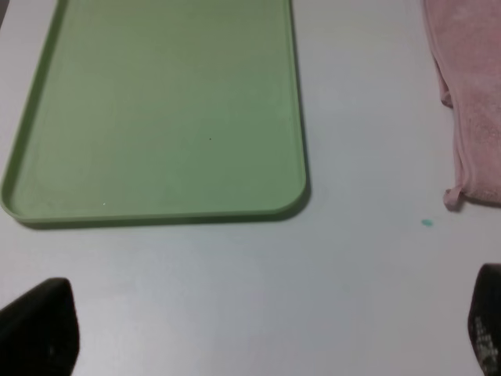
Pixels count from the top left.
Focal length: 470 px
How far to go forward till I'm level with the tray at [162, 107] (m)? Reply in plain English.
Estimated 0.344 m.

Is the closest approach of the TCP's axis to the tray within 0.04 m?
No.

